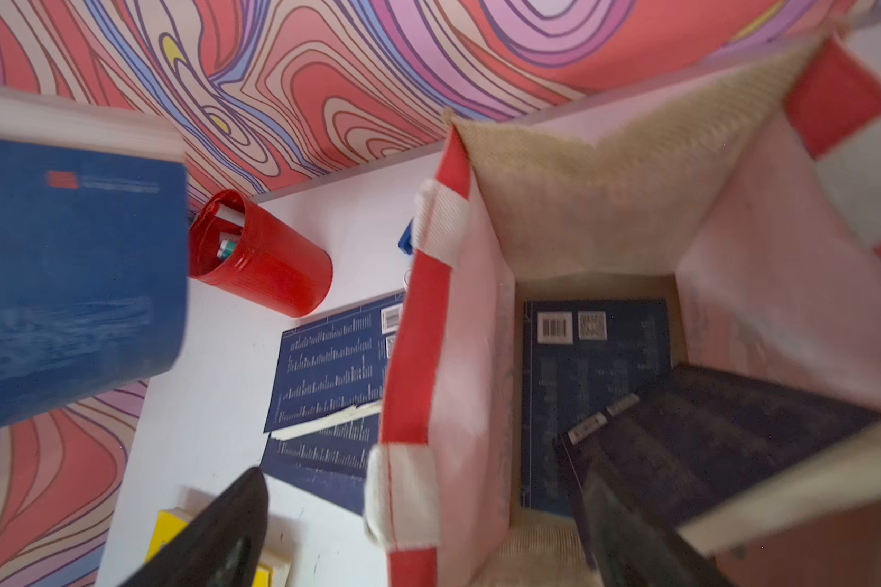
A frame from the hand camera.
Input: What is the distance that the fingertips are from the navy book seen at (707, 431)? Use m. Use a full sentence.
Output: Right now, the navy book seen at (707, 431) is 0.183 metres from the gripper tips.
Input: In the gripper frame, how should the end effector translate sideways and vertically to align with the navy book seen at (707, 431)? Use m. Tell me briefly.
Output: You'd move 0.152 metres to the right and 0.067 metres down.
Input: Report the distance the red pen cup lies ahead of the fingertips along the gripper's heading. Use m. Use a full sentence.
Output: Along the tool axis, the red pen cup sits beyond the tool tip by 0.341 metres.
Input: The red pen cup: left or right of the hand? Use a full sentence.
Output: In this image, the red pen cup sits on the gripper's left.
